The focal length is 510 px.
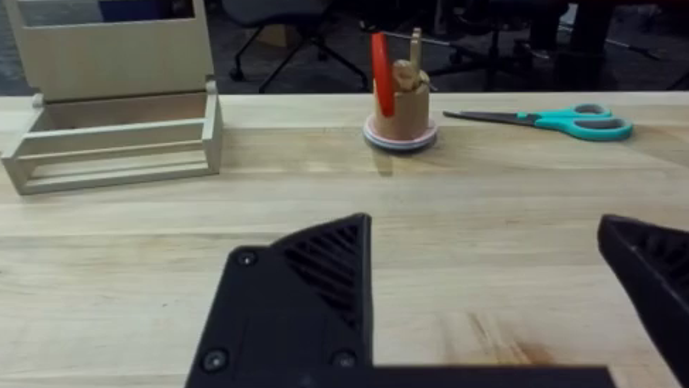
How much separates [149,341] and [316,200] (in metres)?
0.19

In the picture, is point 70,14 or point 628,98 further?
point 70,14

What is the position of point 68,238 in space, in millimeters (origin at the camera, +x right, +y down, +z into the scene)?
(-234, 38, 453)

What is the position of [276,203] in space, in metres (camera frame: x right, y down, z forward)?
(-0.063, 0.008, 0.483)

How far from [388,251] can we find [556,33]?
2.96 metres

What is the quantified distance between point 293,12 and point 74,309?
2145mm

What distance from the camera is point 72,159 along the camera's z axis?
0.53 m

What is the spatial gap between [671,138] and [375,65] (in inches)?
13.99

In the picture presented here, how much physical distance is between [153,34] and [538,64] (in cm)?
274.5

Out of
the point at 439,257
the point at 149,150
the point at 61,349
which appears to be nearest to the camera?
the point at 61,349

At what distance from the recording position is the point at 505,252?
0.42m

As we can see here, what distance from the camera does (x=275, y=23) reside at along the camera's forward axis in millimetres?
2345

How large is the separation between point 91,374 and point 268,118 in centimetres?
35.1

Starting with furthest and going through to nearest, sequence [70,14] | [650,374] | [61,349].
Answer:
[70,14] > [61,349] > [650,374]

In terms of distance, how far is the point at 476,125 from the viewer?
58.8cm

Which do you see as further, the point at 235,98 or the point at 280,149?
the point at 235,98

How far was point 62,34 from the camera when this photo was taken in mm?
536

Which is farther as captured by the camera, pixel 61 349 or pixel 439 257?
pixel 439 257

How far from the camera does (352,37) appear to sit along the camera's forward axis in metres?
3.31

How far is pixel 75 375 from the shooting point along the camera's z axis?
343mm

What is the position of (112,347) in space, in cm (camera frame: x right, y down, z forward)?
(-15.6, 10.3, 35.9)

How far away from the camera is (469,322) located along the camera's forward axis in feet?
1.19

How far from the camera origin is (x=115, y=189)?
20.04 inches
